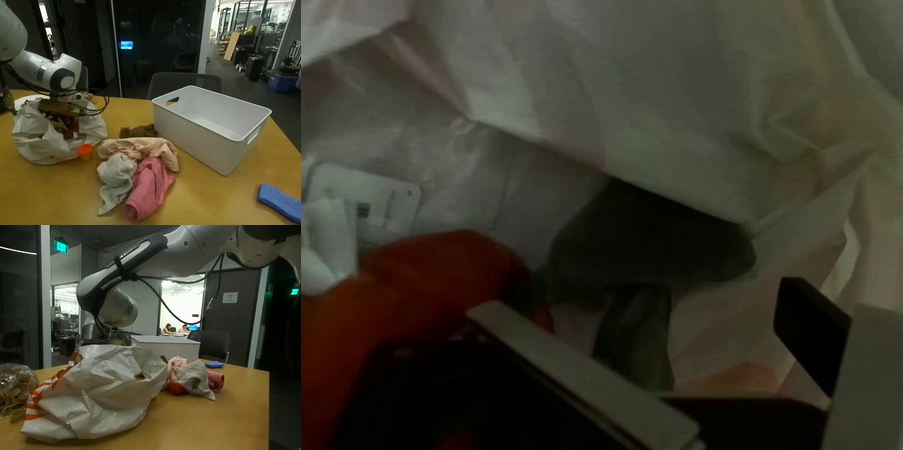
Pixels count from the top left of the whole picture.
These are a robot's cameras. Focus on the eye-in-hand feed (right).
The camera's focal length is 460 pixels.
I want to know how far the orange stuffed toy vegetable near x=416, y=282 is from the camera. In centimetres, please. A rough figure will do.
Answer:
~12 cm
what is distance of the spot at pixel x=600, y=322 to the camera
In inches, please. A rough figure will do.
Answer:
~7 in
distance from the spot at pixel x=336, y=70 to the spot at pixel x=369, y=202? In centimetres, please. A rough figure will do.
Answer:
~4 cm
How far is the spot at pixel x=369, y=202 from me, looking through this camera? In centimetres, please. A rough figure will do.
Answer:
~14 cm
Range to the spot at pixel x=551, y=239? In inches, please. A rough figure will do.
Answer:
~7 in
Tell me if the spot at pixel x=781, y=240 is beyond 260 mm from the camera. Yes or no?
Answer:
No
